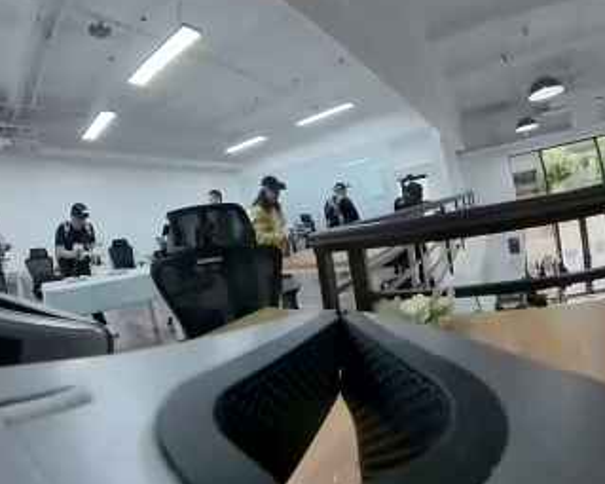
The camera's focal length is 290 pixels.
(1) The spot at pixel <575, 342> — depth in cm?
Solution: 41 cm
(2) The spot at pixel <475, 21> — depth in cm?
Solution: 294 cm
(3) The plant at <423, 310> — depth in cm?
Solution: 63 cm
(4) The spot at pixel <201, 278> — depth in cm?
Solution: 114 cm
(5) The spot at pixel <463, 109> — depth in cm?
Solution: 553 cm
(6) The spot at pixel <535, 158> — depth in cm?
Solution: 469 cm
(7) Depth estimate for the spot at pixel <359, 306>, please. I need it in cm.
Solution: 102 cm
